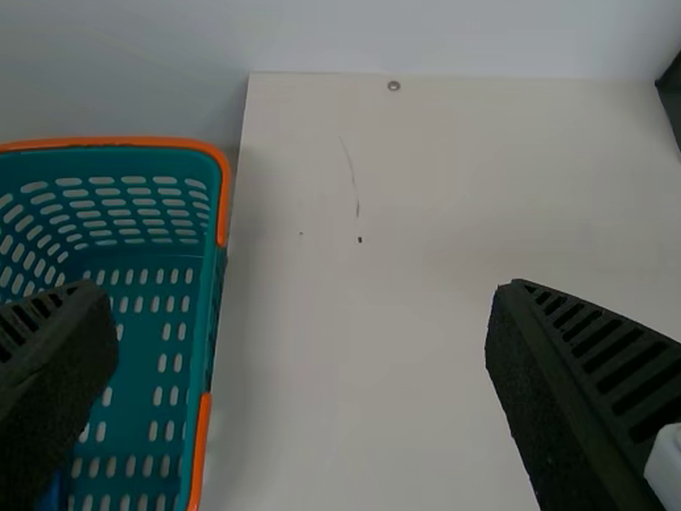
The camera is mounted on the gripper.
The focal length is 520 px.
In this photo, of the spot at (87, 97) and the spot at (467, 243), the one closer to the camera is the spot at (467, 243).
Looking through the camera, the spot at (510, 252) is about 49.8 centimeters away.
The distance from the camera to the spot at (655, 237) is 51.0 centimeters.
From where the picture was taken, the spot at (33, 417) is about 8.4 centimeters away.
